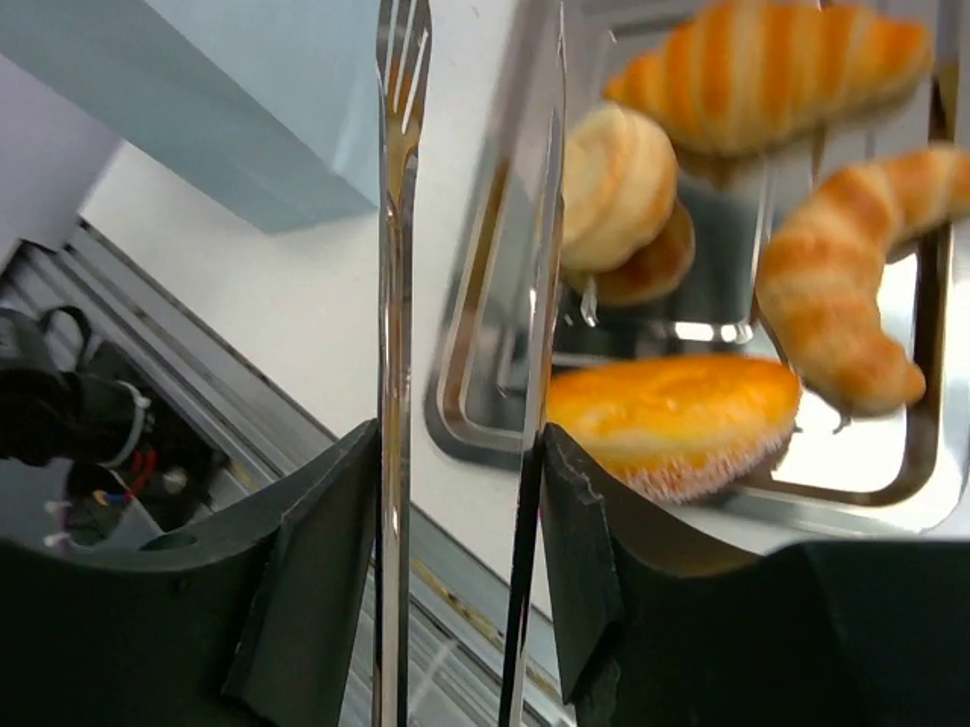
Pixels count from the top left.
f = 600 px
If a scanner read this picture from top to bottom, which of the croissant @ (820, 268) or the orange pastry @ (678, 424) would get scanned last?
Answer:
the orange pastry
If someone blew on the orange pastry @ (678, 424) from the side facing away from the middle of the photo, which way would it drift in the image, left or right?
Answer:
left
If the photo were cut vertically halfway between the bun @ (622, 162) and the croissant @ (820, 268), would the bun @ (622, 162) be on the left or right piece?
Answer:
left
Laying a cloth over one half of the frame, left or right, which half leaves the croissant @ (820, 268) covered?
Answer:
right
